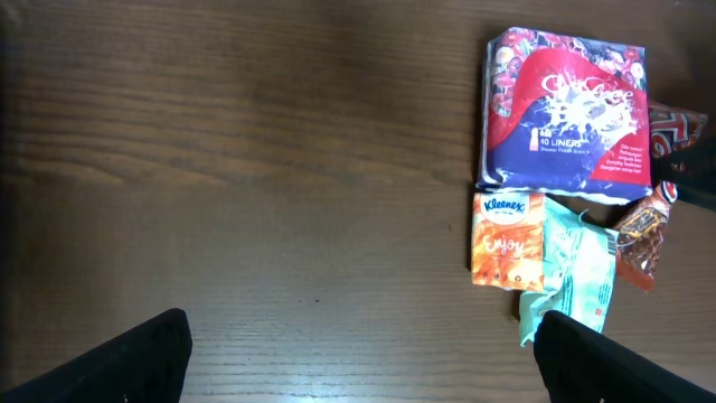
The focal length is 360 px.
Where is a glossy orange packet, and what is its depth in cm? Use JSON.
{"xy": [508, 213], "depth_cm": 28.0}
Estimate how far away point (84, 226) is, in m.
0.264
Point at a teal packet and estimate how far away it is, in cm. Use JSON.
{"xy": [580, 244], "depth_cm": 28.5}
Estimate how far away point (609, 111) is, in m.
0.269
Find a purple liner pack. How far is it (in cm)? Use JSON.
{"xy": [565, 113], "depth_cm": 26.4}
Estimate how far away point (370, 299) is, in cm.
29.2
